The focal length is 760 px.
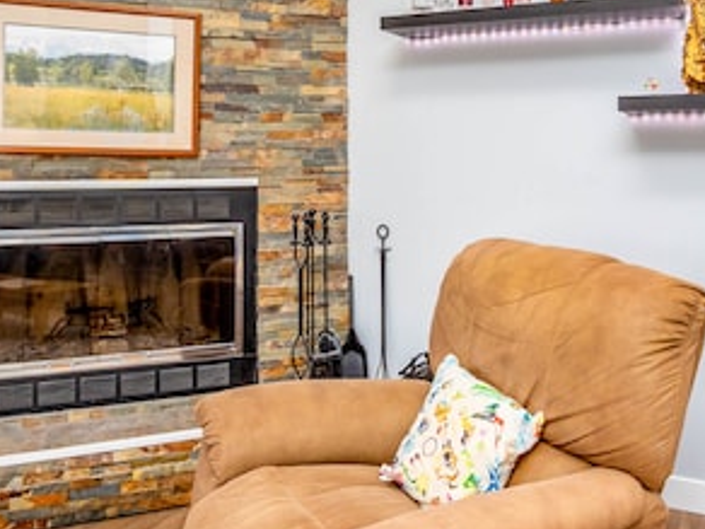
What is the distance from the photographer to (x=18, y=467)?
9.21 feet

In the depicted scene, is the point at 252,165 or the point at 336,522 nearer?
the point at 336,522

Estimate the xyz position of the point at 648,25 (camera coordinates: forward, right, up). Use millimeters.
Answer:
(2583, 1086, 874)

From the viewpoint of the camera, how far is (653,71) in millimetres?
2612

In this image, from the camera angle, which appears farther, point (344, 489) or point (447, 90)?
point (447, 90)

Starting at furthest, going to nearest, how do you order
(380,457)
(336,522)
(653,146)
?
1. (653,146)
2. (380,457)
3. (336,522)

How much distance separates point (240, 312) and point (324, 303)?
36cm

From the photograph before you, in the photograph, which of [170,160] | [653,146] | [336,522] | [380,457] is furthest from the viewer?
[170,160]

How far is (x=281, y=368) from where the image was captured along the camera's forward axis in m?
3.36

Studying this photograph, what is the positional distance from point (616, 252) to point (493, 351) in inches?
41.2

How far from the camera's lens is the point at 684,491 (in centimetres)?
274

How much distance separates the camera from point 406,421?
2169mm

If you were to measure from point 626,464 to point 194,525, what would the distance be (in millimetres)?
974

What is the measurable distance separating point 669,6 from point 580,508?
5.69 ft

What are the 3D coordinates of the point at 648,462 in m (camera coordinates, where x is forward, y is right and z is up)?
(1.62, 0.64, -0.42)

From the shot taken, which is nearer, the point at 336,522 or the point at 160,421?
the point at 336,522

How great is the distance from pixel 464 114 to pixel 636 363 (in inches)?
66.4

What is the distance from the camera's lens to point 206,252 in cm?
324

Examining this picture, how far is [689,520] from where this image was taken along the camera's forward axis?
2.68 meters

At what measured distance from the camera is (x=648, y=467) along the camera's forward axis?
1624 mm

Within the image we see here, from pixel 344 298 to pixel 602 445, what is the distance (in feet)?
6.14

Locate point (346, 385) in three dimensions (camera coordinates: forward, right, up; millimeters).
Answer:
(2222, -5, -331)

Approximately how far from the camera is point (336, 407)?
7.01ft
